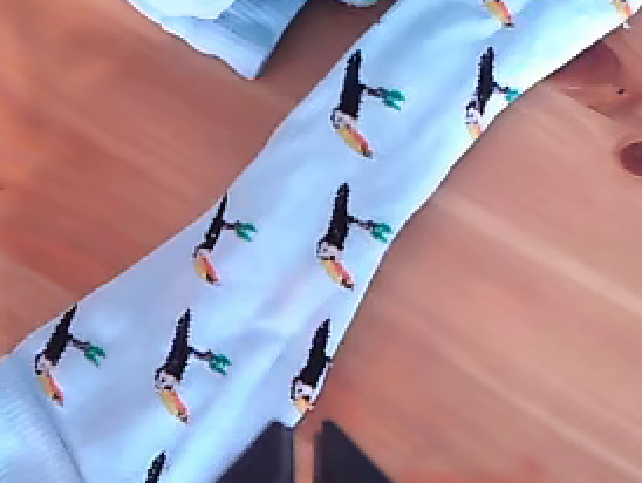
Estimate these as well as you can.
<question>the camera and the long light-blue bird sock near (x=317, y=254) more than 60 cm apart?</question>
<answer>No.</answer>
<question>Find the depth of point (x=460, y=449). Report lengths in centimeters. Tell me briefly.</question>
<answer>I'd say 32.9 cm.</answer>
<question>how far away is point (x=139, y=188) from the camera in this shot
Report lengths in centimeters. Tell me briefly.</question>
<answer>Roughly 34.6 cm.</answer>
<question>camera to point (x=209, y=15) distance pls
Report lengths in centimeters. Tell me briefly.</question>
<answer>Approximately 31.4 cm.</answer>
